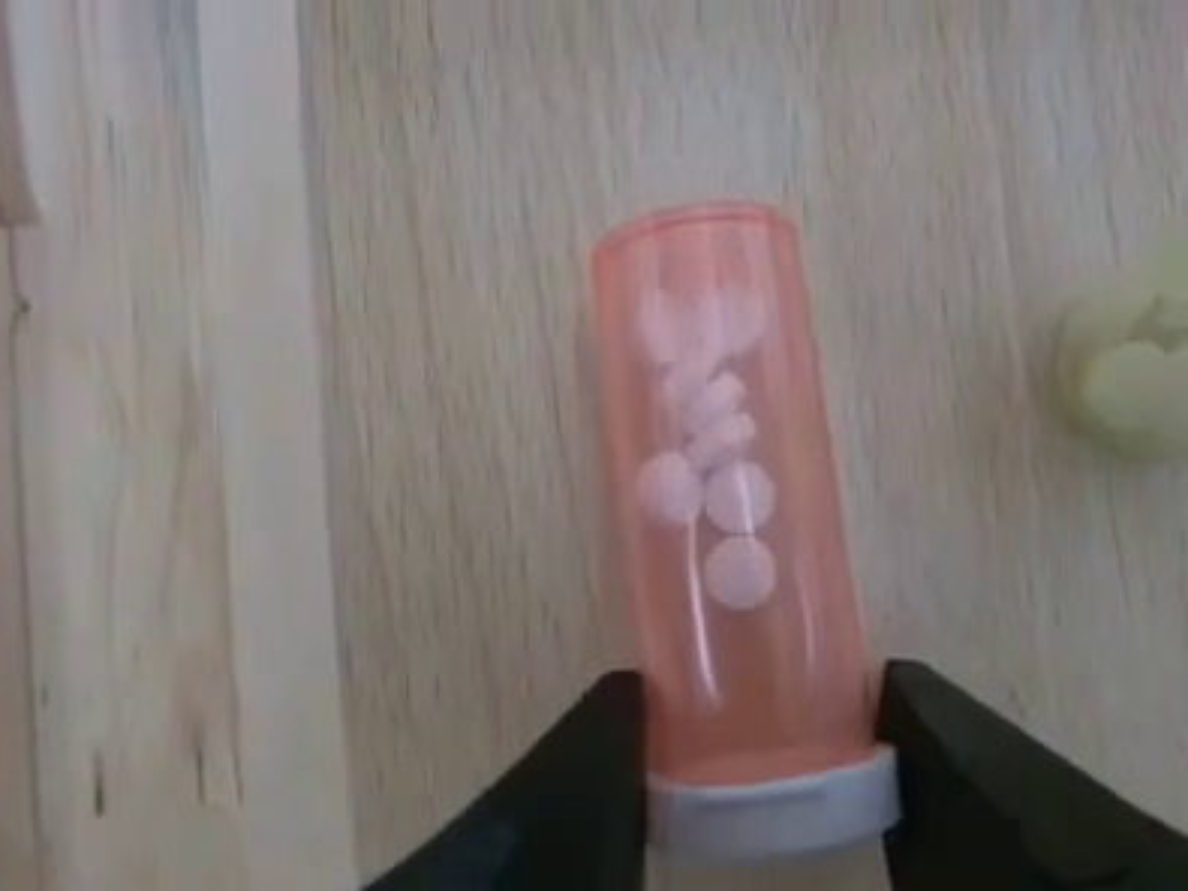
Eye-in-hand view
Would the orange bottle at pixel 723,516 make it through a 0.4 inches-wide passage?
no

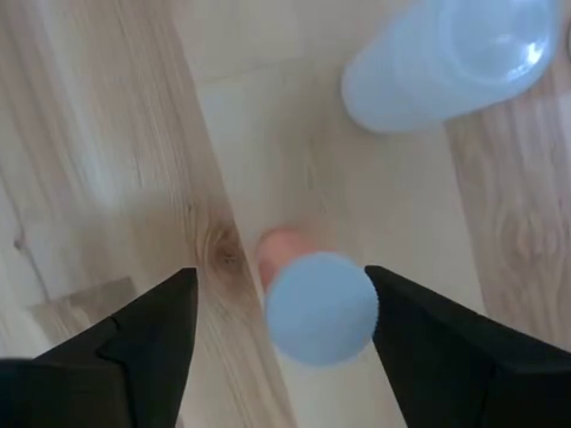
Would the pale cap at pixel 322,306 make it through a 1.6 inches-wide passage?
yes

